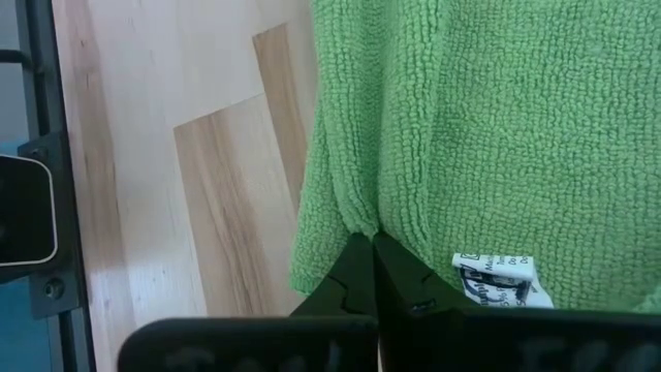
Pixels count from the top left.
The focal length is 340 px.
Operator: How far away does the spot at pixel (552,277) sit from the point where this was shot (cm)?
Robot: 10.1
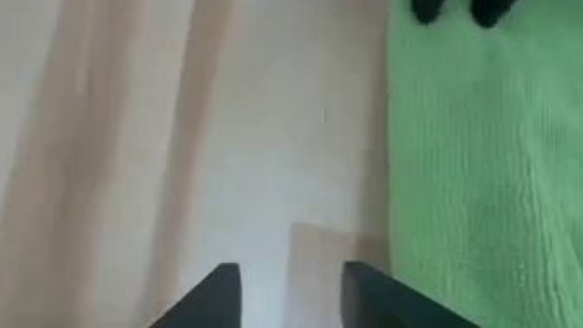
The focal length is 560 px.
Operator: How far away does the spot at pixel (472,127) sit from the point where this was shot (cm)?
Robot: 22.5
